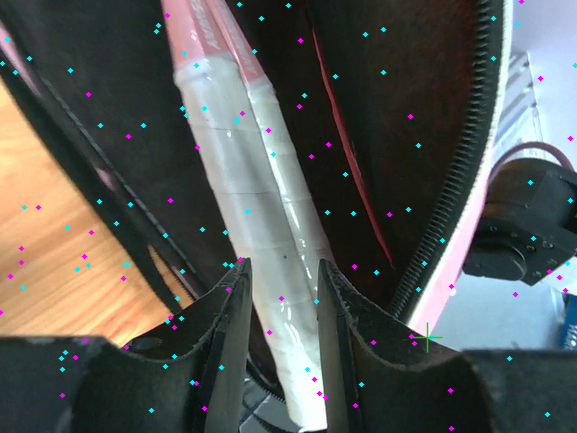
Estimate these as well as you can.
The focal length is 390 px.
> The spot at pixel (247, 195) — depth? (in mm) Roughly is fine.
167 mm
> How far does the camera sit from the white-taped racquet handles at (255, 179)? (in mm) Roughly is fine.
168 mm
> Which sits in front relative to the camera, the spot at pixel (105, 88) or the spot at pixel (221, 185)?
the spot at pixel (221, 185)
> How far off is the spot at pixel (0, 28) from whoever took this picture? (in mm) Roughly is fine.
189 mm
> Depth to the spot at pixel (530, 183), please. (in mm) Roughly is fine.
279 mm
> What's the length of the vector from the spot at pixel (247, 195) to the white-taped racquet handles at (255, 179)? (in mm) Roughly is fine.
8 mm
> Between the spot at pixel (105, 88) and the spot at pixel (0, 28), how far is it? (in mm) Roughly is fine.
52 mm
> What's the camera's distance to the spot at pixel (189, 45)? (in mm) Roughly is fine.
158 mm
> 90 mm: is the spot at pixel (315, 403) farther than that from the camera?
yes
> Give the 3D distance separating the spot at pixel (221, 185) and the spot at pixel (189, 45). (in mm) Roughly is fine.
58 mm
